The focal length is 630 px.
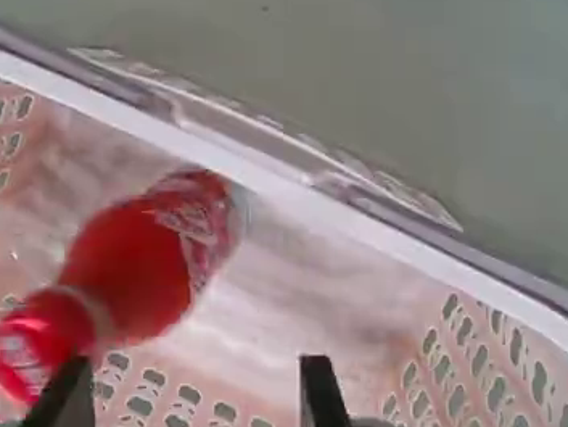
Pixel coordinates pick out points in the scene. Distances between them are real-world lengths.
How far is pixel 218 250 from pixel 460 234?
0.13 meters

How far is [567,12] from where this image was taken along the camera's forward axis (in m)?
0.29

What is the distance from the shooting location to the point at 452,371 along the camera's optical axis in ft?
1.02

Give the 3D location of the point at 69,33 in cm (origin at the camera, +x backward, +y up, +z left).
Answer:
(-31.9, 9.6, 11.5)

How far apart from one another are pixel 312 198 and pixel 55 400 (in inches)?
3.14

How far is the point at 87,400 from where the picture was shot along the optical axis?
14.5 cm

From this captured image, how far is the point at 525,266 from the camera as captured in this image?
0.557ft

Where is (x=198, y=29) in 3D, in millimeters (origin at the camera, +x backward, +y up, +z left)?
(-312, 94, 44)

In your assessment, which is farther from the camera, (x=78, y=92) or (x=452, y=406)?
(x=452, y=406)

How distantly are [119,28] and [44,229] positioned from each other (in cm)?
12.4

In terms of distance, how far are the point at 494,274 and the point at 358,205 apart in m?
0.04

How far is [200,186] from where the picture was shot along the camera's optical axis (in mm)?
296

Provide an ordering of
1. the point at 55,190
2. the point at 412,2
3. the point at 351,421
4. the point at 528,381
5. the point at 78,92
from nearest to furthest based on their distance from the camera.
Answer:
the point at 351,421 < the point at 78,92 < the point at 528,381 < the point at 412,2 < the point at 55,190

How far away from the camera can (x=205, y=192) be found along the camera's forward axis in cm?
29.2

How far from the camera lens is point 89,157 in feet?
1.10

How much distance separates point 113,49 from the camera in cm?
32.0

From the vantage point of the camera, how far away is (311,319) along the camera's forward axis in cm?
36.0

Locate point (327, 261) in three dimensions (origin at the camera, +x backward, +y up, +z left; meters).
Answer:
(-0.346, -0.026, -0.023)

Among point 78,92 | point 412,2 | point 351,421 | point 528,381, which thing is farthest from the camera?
point 412,2

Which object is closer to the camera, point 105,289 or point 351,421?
point 351,421

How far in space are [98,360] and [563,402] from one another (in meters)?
0.15

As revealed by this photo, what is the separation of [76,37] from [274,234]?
0.15 metres

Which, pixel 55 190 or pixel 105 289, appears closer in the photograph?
pixel 105 289
